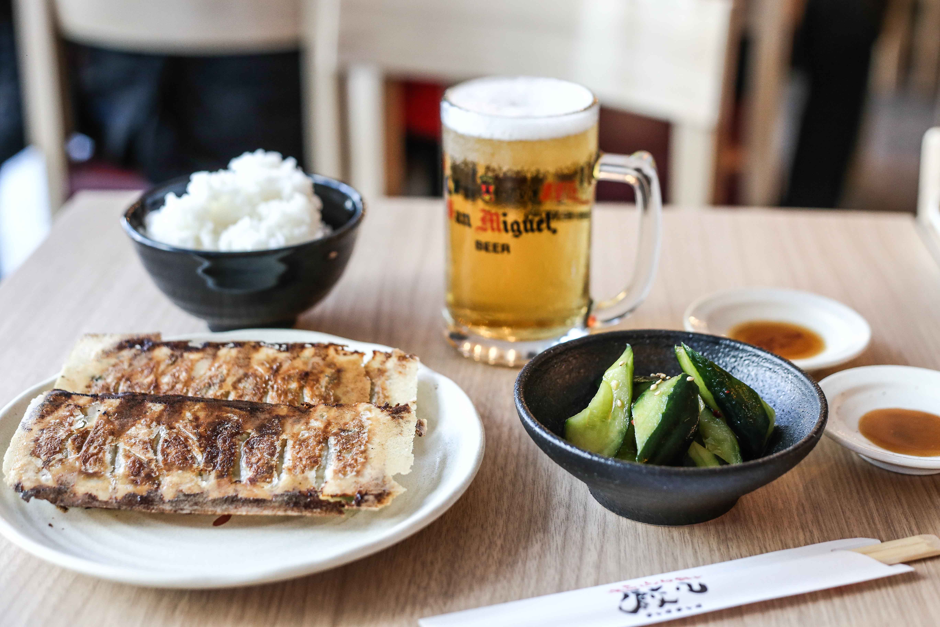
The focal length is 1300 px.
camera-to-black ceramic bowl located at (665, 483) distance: 0.501 meters
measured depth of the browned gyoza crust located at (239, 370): 0.595 meters
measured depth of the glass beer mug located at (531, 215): 0.636 meters
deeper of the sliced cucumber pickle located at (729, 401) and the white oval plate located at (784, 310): the white oval plate
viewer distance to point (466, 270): 0.663 meters
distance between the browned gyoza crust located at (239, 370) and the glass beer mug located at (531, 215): 0.160 meters
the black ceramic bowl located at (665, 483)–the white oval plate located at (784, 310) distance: 0.234 meters
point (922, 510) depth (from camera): 0.554 meters
